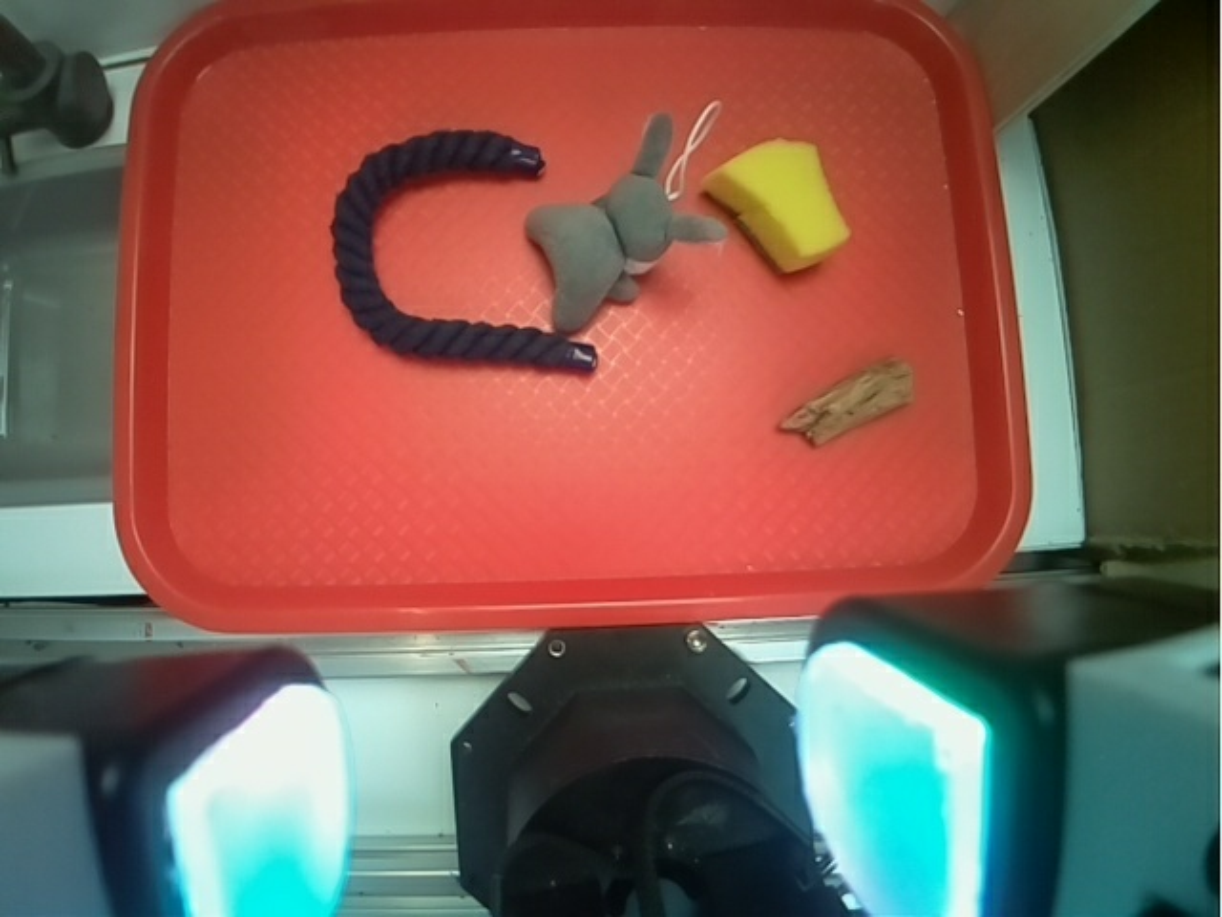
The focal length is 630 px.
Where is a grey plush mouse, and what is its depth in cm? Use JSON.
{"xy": [606, 239], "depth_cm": 25.8}
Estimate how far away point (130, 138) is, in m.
0.282
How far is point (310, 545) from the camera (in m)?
0.285
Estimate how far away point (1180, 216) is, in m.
0.234
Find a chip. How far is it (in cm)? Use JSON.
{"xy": [848, 404], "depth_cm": 27.7}
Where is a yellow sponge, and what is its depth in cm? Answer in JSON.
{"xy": [778, 205], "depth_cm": 26.7}
